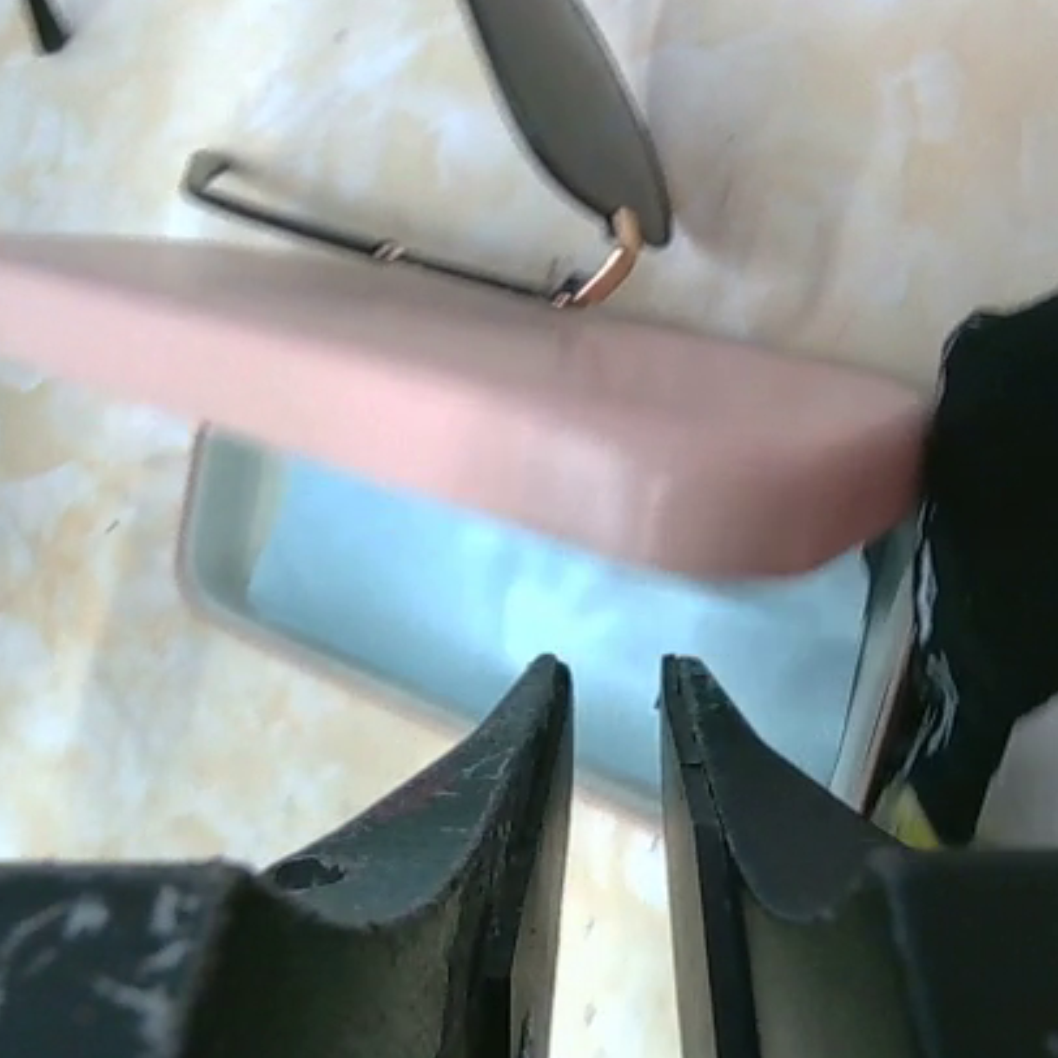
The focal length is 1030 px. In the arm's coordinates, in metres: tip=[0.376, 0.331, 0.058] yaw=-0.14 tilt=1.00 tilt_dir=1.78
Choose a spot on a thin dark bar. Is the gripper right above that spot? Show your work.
Thin dark bar: pixel (53, 35)
Where the gripper would land: (726, 658)
Gap right in the picture ≈ -0.189 m
Gap up in the picture ≈ 0.157 m
Picture right, in the arm's axes = (cos(yaw), sin(yaw)) = (cos(-0.14), sin(-0.14)) = (0.990, -0.140)
Picture up, in the arm's axes = (-sin(yaw), cos(yaw)) = (0.140, 0.990)
Move = gap right · picture right + gap up · picture up = -0.189 · (0.990, -0.140) + 0.157 · (0.140, 0.990) = (-0.165, 0.182) m
Goal = tip + move = (0.376, 0.331) + (-0.165, 0.182) = (0.211, 0.513) m
Distance to move = √((-0.165)² + 0.182²) = 0.246 m
Lined up (within 0.02 m)? 0.246 ≥ 0.02, so no
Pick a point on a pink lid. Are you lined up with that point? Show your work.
Pink lid: pixel (650, 444)
Where the gripper would land: (726, 658)
Gap right in the picture ≈ 0.026 m, ignoring height (the point only appears left of the landing spot because of the viewpoint)
Gap up in the picture ≈ 0.027 m
Picture right, in the arm's axes = (cos(yaw), sin(yaw)) = (cos(-0.14), sin(-0.14)) = (0.990, -0.140)
Picture up, in the arm's axes = (-sin(yaw), cos(yaw)) = (0.140, 0.990)
Move = gap right · picture right + gap up · picture up = 0.026 · (0.990, -0.140) + 0.027 · (0.140, 0.990) = (0.030, 0.023) m
Goal = tip + move = (0.376, 0.331) + (0.030, 0.023) = (0.406, 0.354) m
Distance to move = √(0.030² + 0.023²) = 0.038 m
Lined up (within 0.02 m)? 0.038 ≥ 0.02, so no
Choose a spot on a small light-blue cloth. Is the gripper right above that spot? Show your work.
Small light-blue cloth: pixel (433, 595)
Where the gripper would land: (726, 658)
Gap right in the picture ≈ -0.063 m
Gap up in the picture ≈ 0.010 m
Picture right, in the arm's axes = (cos(yaw), sin(yaw)) = (cos(-0.14), sin(-0.14)) = (0.990, -0.140)
Picture up, in the arm's axes = (-sin(yaw), cos(yaw)) = (0.140, 0.990)
Move = gap right · picture right + gap up · picture up = -0.063 · (0.990, -0.140) + 0.010 · (0.140, 0.990) = (-0.061, 0.019) m
Goal = tip + move = (0.376, 0.331) + (-0.061, 0.019) = (0.315, 0.350) m
Distance to move = √((-0.061)² + 0.019²) = 0.064 m
Lined up (within 0.02 m)? 0.064 ≥ 0.02, so no
